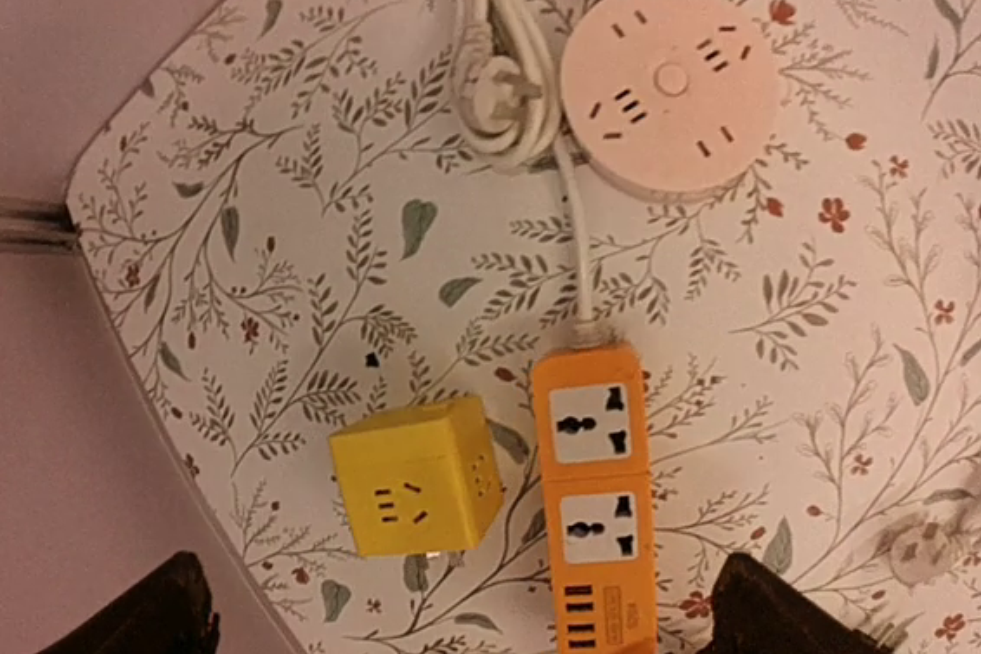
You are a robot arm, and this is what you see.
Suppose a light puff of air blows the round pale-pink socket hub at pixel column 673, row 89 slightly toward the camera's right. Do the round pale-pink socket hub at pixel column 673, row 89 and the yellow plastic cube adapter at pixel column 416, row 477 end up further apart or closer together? further apart
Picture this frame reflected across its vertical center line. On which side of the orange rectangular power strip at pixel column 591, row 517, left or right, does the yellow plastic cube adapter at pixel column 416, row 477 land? right
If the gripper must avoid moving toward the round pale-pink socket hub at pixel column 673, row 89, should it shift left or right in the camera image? left
